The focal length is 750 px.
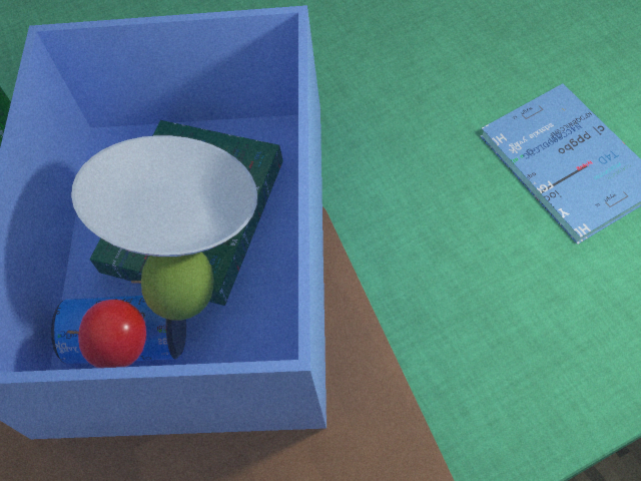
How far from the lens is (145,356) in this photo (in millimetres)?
751

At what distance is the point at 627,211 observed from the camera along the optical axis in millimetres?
833

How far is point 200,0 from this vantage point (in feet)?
3.45

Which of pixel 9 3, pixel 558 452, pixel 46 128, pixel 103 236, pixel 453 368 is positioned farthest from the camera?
pixel 9 3

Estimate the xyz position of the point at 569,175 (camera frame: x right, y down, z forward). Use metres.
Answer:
(0.279, -0.072, 0.844)

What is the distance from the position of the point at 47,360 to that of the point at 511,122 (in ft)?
1.91

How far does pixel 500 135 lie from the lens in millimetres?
878

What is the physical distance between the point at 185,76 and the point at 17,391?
408 millimetres

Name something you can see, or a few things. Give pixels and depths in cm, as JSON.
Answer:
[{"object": "bowl", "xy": [164, 195], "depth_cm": 75.5}]

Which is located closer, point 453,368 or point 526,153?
point 453,368

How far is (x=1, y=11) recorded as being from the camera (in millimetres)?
1073

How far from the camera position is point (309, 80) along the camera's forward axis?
30.29 inches

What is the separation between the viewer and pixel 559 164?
852 millimetres

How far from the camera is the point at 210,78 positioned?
2.861 feet

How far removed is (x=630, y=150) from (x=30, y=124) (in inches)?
25.82

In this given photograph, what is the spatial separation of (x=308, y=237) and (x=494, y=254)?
0.26m

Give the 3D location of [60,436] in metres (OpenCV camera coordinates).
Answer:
(-0.260, 0.196, 0.753)

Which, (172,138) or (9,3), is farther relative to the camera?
(9,3)
